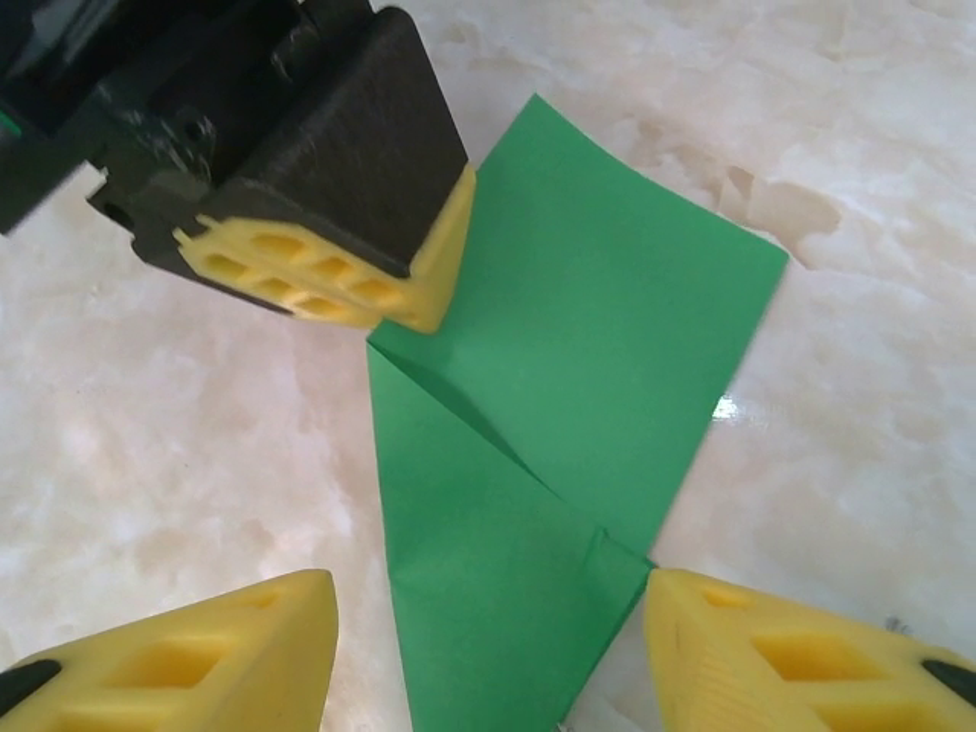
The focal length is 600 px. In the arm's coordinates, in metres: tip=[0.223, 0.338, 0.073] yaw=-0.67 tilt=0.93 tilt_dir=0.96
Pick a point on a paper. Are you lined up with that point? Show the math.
Paper: at (540, 426)
Going straight down, the gripper lands at: (511, 629)
Offset right in the image: about 0.010 m
Offset up in the image: about 0.054 m
Image right, in the arm's axes = (cos(yaw), sin(yaw)) = (cos(-0.67), sin(-0.67)) = (0.784, -0.621)
Image up, in the arm's axes = (-sin(yaw), cos(yaw)) = (0.621, 0.784)
Move = offset right * image right + offset up * image up = 0.010 * (0.784, -0.621) + 0.054 * (0.621, 0.784) = (0.041, 0.036) m
Target = tip + move = (0.223, 0.338) + (0.041, 0.036) = (0.264, 0.374) m
Length of the move = sqrt(0.041^2 + 0.036^2) = 0.055 m
Lined up (within 0.02 m)? 0.055 >= 0.02, so no
